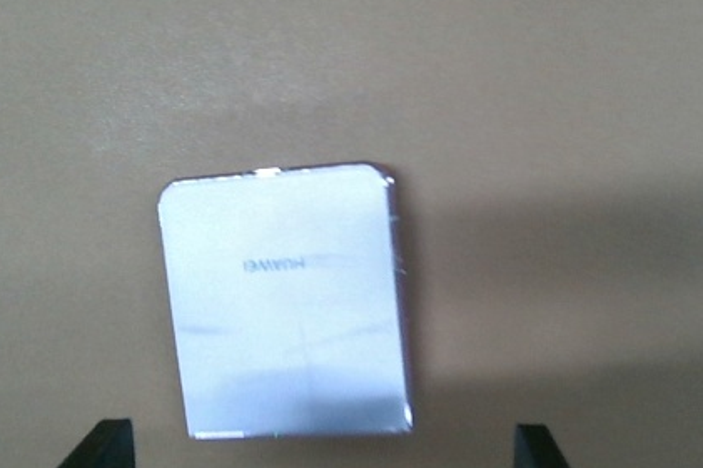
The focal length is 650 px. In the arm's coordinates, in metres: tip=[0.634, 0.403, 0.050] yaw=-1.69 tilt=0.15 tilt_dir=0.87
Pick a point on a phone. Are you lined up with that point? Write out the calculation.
Phone: pixel (288, 301)
Spot straight below the gripper: (352, 393)
Offset right in the picture ≈ -0.020 m
Offset up in the picture ≈ 0.029 m
Picture right, in the arm's axes = (cos(yaw), sin(yaw)) = (cos(-1.69), sin(-1.69)) = (-0.119, -0.993)
Picture up, in the arm's axes = (-sin(yaw), cos(yaw)) = (0.993, -0.119)
Move = offset right × picture right + offset up × picture up = -0.020 × (-0.119, -0.993) + 0.029 × (0.993, -0.119) = (0.031, 0.016) m
Target = tip + move = (0.634, 0.403) + (0.031, 0.016) = (0.665, 0.419) m
Distance to move = √(0.031² + 0.016²) = 0.035 m
Lined up (within 0.02 m)? 0.035 ≥ 0.02, so no
